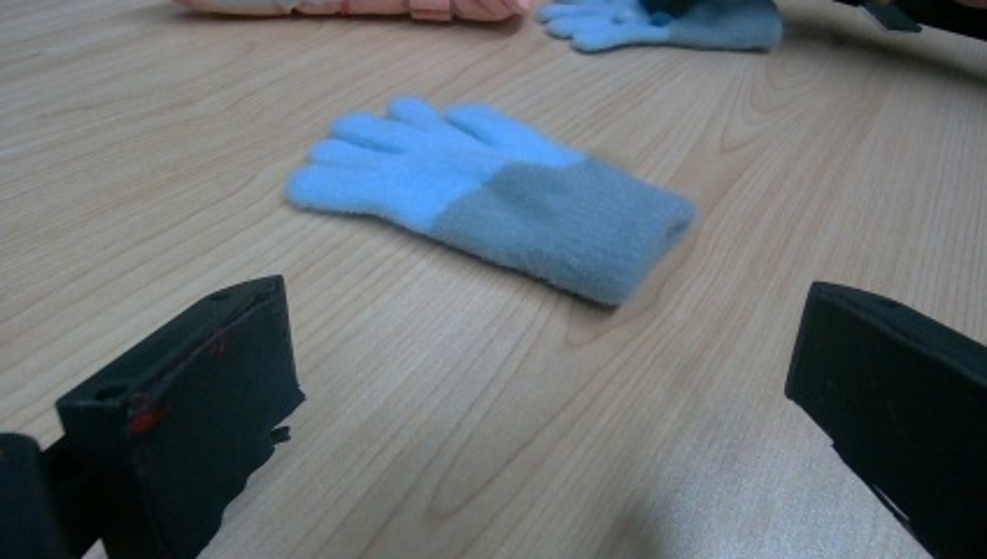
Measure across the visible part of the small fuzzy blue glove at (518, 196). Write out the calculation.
Actual size ≈ 13.4 cm
Opposite edges: (330, 136), (674, 246)
Size in the image = √((674 − 330)² + (246 − 136)²) = 361 px
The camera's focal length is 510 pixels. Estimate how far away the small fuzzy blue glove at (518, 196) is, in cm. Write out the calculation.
Distance from the camera = focal length × actual size ÷ size in the image = 510 × 13.4 ÷ 361 = 18.9 cm
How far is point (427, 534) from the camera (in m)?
0.11
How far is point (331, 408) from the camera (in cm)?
12.7
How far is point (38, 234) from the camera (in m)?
0.16
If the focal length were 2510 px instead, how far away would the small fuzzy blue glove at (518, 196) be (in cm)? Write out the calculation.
Distance from the camera = focal length × actual size ÷ size in the image = 2510 × 13.4 ÷ 361 = 93.2 cm
